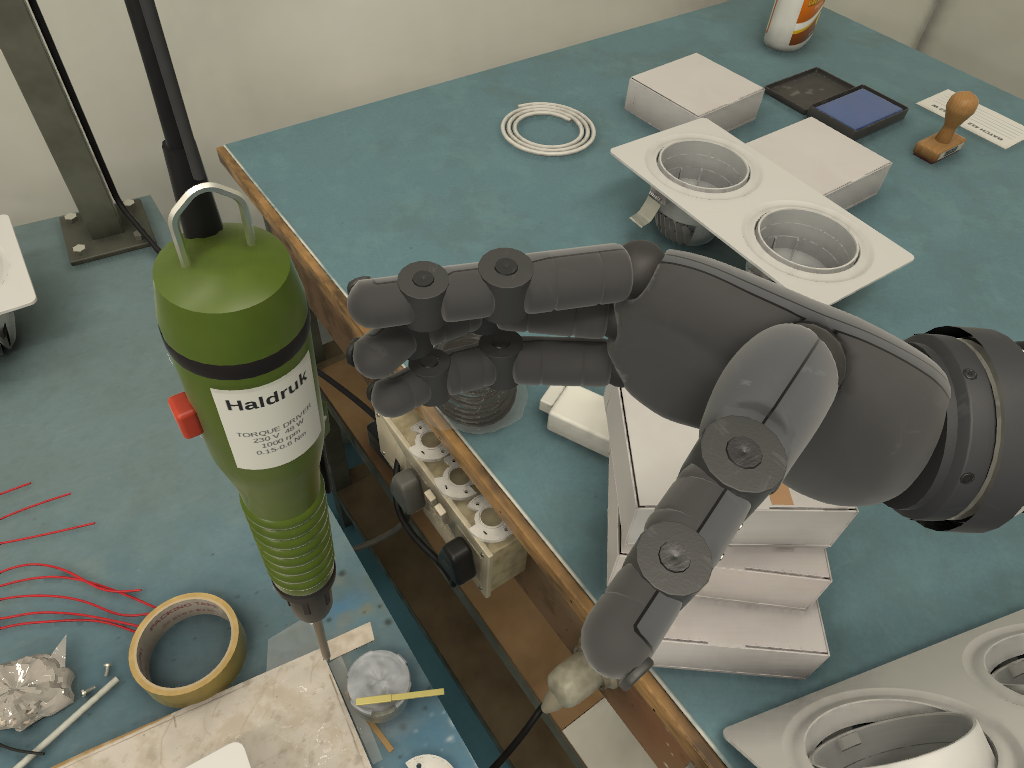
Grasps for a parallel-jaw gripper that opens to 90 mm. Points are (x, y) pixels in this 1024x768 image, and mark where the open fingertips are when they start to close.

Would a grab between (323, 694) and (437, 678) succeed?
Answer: Yes

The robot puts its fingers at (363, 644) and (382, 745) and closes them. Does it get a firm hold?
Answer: Yes

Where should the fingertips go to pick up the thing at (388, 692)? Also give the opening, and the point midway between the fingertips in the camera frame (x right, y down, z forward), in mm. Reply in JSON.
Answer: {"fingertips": [[383, 640], [406, 735]], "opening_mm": 61, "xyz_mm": [-75, 192, 458]}

